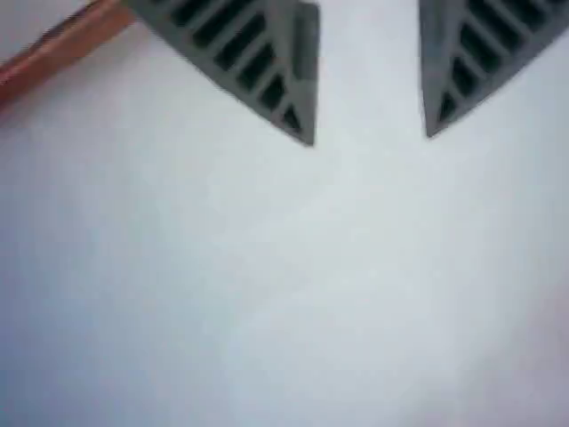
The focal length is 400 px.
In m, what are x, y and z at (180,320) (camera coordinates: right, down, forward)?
(-0.066, 0.068, 0.256)

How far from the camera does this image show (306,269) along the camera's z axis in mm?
238

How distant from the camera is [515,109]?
209 millimetres

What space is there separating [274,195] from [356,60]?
0.280 ft

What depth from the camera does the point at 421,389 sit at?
0.24 m

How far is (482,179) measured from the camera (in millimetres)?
217

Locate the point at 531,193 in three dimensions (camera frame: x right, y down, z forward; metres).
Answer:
(0.132, -0.011, 0.215)

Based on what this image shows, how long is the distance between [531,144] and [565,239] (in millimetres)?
55

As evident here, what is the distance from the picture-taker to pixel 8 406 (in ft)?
0.95

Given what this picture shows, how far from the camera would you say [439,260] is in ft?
0.75

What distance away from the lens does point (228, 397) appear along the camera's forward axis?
259 mm

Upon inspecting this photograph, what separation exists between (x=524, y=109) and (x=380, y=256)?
0.350 ft

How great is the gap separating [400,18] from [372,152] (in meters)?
0.07

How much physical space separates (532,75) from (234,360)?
23.3cm

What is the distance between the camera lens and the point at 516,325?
8.99 inches

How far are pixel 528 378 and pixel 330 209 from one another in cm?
15.1

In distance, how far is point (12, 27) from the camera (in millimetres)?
234

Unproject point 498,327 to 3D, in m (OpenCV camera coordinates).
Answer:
(0.122, 0.065, 0.230)
